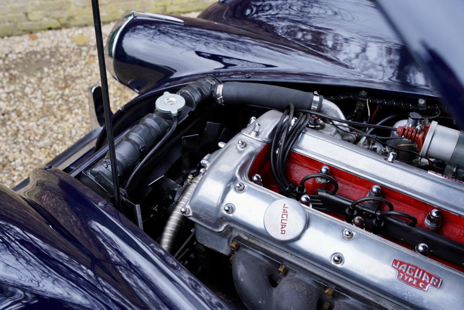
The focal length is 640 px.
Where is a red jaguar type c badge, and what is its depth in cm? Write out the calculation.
Pixel: (415, 275)
Endpoints: (391, 265), (439, 286)
Size in the image = sqrt((439 - 391)**2 + (286 - 265)**2) = 52 px
Actual size ~ 7.9 cm
Distance = focal length * actual size / size in the image = 640 * 7.9 / 52 = 97.2 cm
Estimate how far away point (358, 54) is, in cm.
140.5
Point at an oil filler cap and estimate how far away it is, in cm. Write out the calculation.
Pixel: (285, 220)
Endpoints: (264, 218), (307, 221)
Size in the image = sqrt((307 - 264)**2 + (221 - 218)**2) = 43 px
Actual size ~ 6.9 cm
Distance = focal length * actual size / size in the image = 640 * 6.9 / 43 = 102.7 cm
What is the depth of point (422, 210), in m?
1.093
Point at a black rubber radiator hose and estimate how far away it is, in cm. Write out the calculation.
Pixel: (267, 96)
Endpoints: (216, 90), (321, 102)
Size in the image = sqrt((321 - 216)**2 + (102 - 90)**2) = 106 px
Actual size ~ 21.4 cm
Distance = focal length * actual size / size in the image = 640 * 21.4 / 106 = 129.2 cm
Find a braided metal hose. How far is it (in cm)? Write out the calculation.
Pixel: (177, 218)
Endpoints: (164, 248), (197, 176)
Size in the image = sqrt((197 - 164)**2 + (248 - 176)**2) = 79 px
Actual size ~ 14.1 cm
Distance = focal length * actual size / size in the image = 640 * 14.1 / 79 = 114.2 cm
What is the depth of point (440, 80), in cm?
77.0
